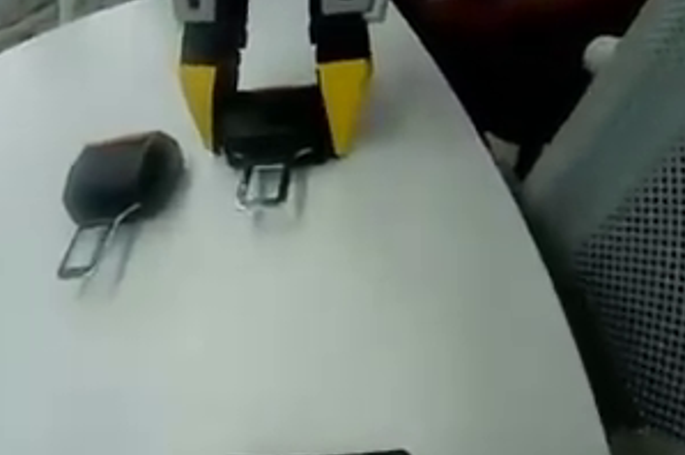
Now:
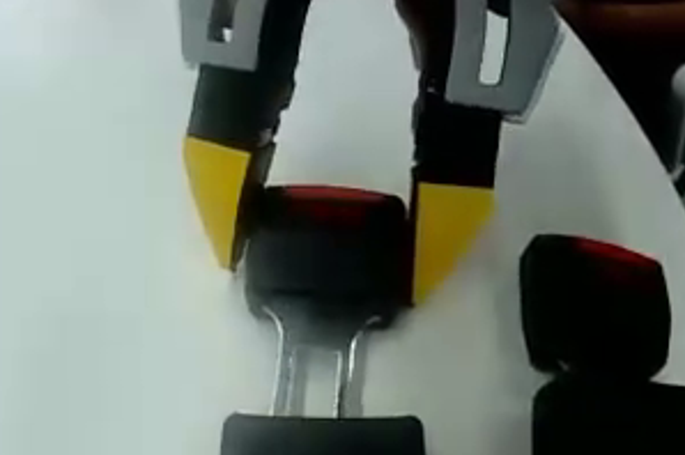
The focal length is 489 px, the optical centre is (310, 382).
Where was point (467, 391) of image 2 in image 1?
out of view
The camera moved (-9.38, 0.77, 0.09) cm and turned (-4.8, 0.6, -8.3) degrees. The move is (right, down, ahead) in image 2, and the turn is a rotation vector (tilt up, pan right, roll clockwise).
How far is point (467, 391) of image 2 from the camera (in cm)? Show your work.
Match in image 1: out of view, so can't triangulate
Estimated depth ≈ 14.9 cm
